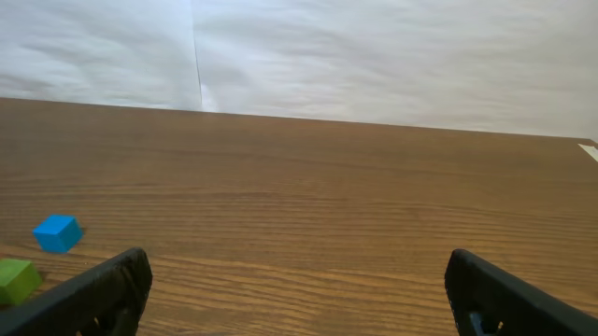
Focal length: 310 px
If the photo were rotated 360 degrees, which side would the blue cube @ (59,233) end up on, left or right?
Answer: Left
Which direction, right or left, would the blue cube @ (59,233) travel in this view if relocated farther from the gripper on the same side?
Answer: Left
